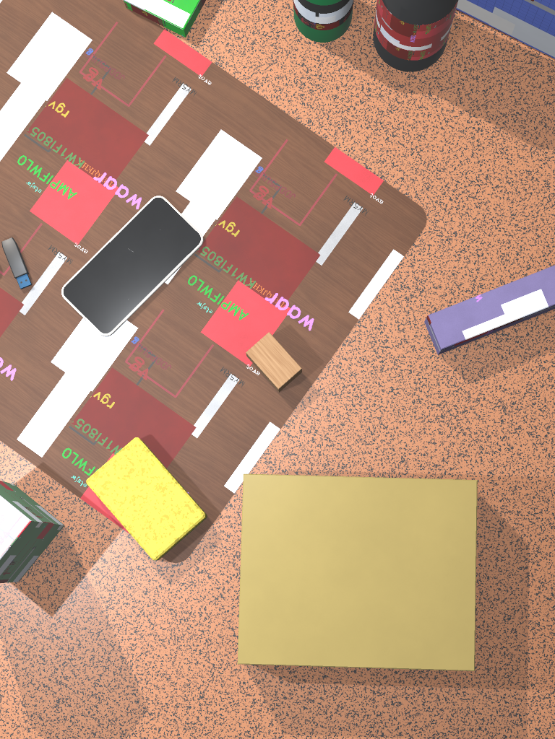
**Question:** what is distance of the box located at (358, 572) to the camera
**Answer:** Looks like 1.56 m.

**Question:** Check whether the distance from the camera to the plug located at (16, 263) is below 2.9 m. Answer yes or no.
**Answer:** Yes.

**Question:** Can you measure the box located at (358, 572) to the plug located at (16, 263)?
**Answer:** The distance is about 0.46 m.

